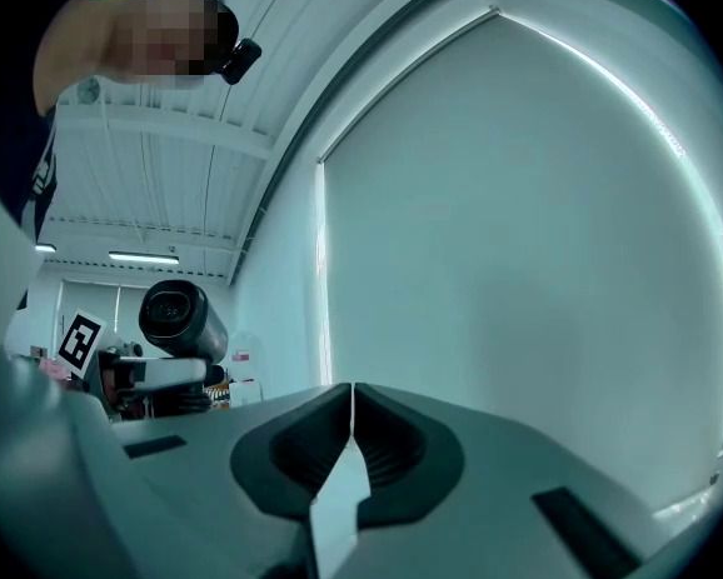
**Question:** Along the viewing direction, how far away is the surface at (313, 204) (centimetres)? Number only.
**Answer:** 120.8

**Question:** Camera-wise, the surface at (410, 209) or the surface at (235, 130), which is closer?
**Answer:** surface at (410, 209)

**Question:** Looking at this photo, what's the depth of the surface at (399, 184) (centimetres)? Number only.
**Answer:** 79.3

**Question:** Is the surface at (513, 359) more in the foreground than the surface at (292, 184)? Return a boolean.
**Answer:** true

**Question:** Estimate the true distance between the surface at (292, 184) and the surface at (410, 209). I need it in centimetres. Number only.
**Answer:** 113.2

